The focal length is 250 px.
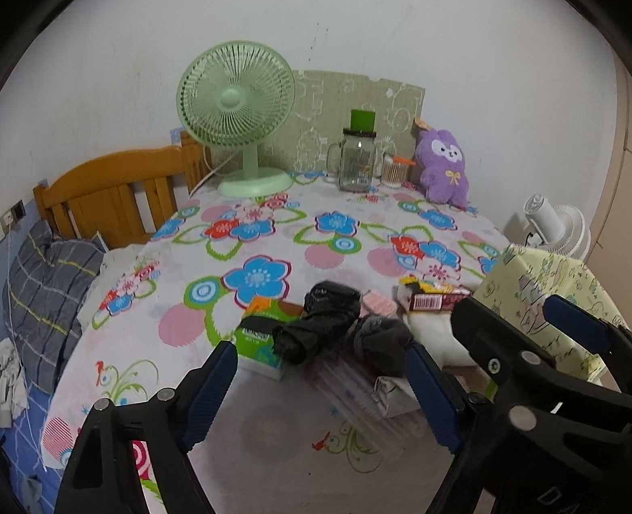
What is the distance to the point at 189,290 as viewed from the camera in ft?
0.881

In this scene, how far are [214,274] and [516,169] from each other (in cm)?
91.5

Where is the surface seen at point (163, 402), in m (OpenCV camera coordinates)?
(-0.053, 0.048, 0.062)

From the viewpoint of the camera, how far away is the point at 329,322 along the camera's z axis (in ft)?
0.596

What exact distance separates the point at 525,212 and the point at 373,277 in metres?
0.672

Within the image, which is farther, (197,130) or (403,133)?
(403,133)

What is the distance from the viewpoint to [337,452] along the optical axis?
0.454 ft

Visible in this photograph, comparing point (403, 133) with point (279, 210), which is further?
point (403, 133)

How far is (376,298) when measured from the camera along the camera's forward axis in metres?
0.262

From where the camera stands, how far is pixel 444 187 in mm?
510

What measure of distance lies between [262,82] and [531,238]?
2.758 ft

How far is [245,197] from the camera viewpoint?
493 millimetres

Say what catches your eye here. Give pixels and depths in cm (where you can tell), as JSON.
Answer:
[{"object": "yellow patterned box", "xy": [547, 290]}, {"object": "white cloth", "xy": [433, 330], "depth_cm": 20.4}, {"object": "glass jar", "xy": [357, 160]}, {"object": "green fan", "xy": [235, 115], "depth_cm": 36.0}, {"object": "purple plush", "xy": [442, 165], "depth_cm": 50.9}, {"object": "green packet", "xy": [256, 339], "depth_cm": 19.2}]

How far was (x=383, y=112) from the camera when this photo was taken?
21.64 inches

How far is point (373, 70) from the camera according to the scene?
1.585 feet

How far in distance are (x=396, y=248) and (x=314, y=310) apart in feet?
0.666

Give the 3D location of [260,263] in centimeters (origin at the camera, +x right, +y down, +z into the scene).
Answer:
(-7.2, 0.7, 31.6)

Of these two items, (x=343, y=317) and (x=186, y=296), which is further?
(x=186, y=296)
